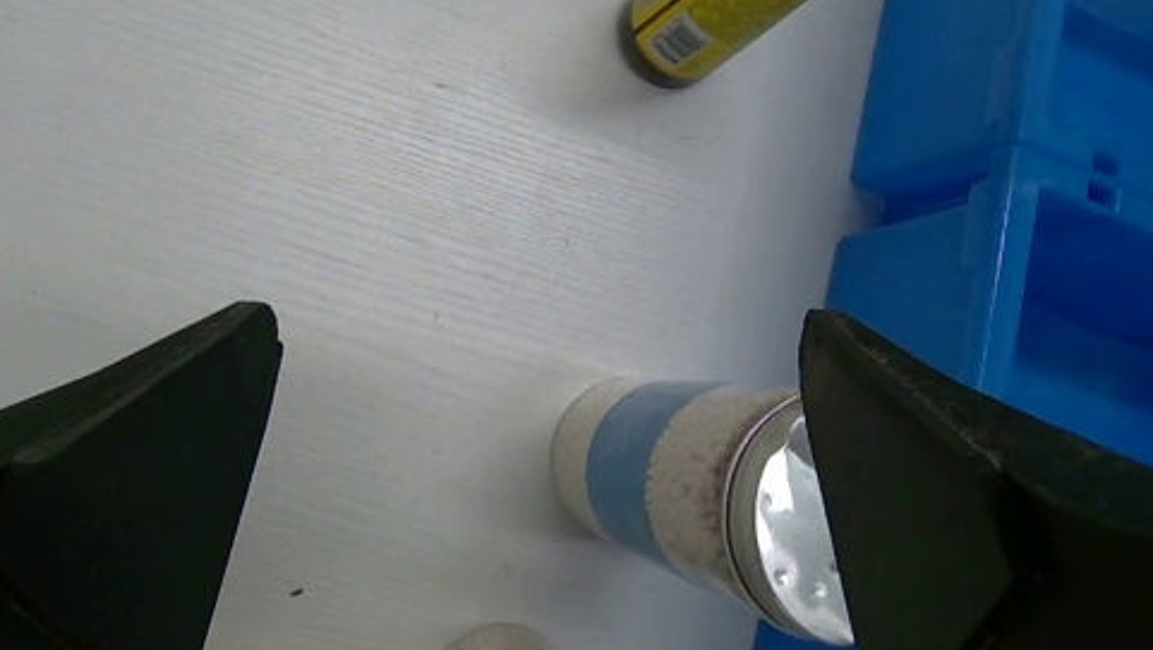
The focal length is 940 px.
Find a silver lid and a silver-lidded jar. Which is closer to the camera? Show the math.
Silver lid: pixel (773, 524), depth ≈ 20.8 cm
Silver-lidded jar: pixel (684, 471), depth ≈ 24.0 cm
Comparison: 20.8 < 24.0
Closer to the camera: silver lid
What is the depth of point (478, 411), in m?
0.341
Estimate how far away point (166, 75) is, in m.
0.325
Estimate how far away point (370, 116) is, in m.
0.344
